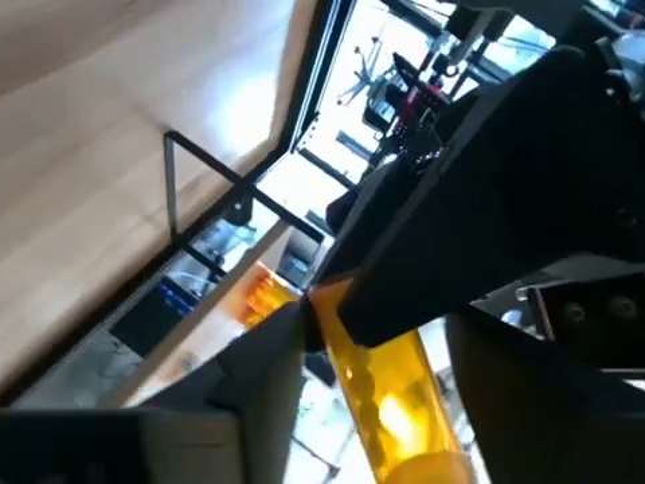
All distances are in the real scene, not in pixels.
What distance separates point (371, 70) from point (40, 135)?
11.882 ft

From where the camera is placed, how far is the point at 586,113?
0.094 m

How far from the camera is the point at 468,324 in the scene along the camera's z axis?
91 millimetres

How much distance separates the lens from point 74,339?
0.498 meters

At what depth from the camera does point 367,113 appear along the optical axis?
3.484m

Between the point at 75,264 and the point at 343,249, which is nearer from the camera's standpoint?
the point at 343,249

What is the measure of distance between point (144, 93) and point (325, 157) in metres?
3.370

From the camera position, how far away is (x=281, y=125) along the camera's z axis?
66.2 cm

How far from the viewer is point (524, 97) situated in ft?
0.307

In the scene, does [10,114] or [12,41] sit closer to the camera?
[12,41]

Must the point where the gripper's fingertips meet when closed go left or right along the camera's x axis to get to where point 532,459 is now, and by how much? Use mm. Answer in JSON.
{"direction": "right", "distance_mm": 18}

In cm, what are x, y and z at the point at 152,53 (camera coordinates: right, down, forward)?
(-12.6, -14.0, 32.7)

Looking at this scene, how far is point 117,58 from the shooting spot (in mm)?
302

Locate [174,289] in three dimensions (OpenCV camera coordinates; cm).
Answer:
(-100.9, 32.6, 301.0)

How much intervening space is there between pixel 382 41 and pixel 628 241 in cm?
376.9

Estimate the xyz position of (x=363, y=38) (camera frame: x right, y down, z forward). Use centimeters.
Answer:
(33.3, -163.4, 347.3)

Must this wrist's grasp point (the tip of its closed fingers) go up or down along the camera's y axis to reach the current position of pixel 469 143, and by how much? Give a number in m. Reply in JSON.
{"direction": "up", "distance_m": 0.041}

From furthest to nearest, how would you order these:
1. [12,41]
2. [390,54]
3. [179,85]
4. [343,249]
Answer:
[390,54]
[179,85]
[12,41]
[343,249]

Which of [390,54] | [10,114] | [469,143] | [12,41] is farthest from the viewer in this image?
[390,54]

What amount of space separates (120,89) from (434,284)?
0.308 metres

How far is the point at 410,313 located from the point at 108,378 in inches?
136.05

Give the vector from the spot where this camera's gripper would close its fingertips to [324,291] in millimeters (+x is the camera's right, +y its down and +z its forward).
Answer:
(-15, -6, 3)

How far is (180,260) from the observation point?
1.923ft

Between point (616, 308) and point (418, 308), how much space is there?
0.087 m

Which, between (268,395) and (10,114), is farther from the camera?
(10,114)

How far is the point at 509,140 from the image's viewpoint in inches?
3.76

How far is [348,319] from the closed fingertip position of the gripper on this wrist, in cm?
1.1
